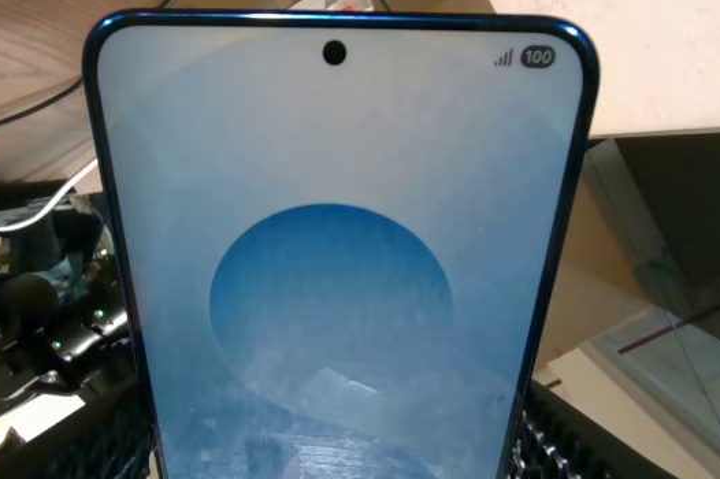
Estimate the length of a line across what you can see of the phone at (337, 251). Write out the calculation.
Actual size ≈ 7.5 cm
Endpoints: (117, 249), (559, 254)
Size in pixels = √((559 − 117)² + (254 − 249)²) = 442 px
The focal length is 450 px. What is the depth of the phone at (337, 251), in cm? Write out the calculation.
Depth = focal length × actual size / size in pixels = 450 × 7.5 / 442 = 7.6 cm
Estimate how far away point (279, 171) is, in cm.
7.1
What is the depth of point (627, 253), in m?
0.914
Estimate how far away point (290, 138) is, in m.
0.069
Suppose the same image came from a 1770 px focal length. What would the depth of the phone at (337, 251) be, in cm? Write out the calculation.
Depth = focal length × actual size / size in pixels = 1770 × 7.5 / 442 = 30.0 cm
